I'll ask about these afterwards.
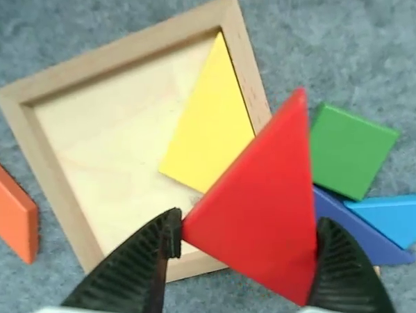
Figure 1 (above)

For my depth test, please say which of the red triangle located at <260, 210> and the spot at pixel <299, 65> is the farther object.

spot at pixel <299, 65>

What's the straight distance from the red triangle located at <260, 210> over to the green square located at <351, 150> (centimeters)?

5.7

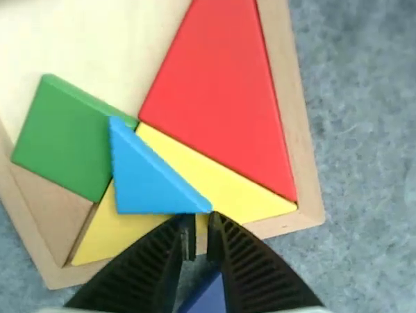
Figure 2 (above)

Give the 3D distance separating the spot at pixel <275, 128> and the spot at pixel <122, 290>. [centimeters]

7.2

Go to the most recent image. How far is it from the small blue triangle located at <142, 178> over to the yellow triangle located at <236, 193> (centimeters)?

3.6

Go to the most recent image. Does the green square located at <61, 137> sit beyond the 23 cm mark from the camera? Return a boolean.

false

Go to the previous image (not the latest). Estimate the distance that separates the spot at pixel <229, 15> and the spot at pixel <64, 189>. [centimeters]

11.9

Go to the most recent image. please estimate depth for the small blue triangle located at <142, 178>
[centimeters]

11.1

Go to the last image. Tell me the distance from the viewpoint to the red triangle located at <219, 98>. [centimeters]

10.9

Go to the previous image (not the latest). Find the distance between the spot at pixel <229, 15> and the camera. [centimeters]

12.9

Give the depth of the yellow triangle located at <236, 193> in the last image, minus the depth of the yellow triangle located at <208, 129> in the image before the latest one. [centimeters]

-2.2

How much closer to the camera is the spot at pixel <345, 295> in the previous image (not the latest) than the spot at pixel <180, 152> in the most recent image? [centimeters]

3.5

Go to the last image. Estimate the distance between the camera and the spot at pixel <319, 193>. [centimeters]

12.1

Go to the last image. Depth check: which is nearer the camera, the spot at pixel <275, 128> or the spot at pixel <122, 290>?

spot at pixel <122, 290>

